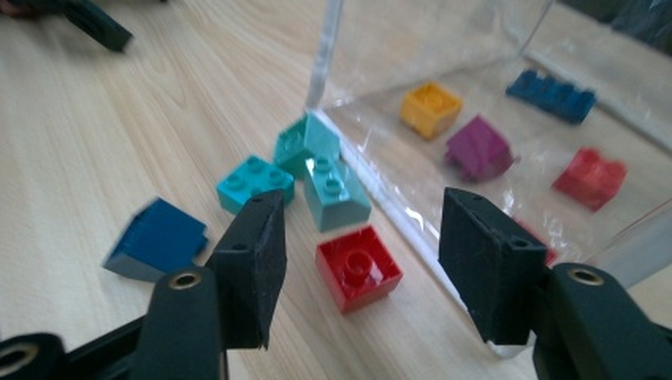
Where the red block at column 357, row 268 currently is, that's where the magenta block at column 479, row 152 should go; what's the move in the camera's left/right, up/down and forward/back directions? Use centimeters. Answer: left: 8.3 cm, down: 6.4 cm, back: 4.9 cm
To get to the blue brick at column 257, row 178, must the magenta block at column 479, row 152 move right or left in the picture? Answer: left
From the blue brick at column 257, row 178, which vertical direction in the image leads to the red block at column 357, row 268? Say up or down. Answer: down
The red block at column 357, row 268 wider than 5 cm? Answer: nope
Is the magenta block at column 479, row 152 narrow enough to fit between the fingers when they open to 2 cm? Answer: nope
